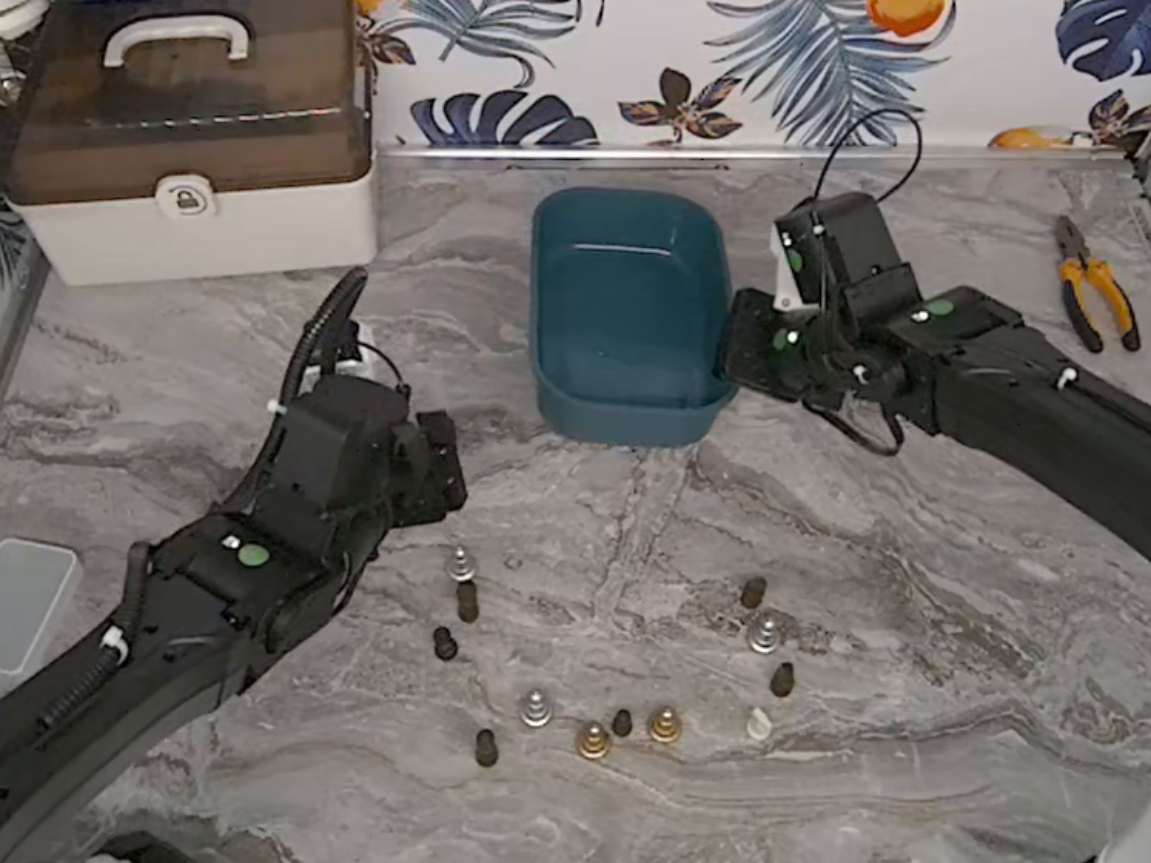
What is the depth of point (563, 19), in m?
1.144
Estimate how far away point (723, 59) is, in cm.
118.3
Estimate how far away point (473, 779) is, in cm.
84.1
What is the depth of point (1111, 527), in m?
0.562
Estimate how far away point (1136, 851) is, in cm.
63.0
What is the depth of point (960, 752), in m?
0.857
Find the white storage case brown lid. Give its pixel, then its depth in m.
(197, 136), 1.032 m
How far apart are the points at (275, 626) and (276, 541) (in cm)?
6.0
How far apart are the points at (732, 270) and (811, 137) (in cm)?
38.1
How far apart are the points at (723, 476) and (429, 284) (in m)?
0.346
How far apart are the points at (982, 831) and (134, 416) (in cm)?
76.5
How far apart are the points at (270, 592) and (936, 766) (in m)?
0.537
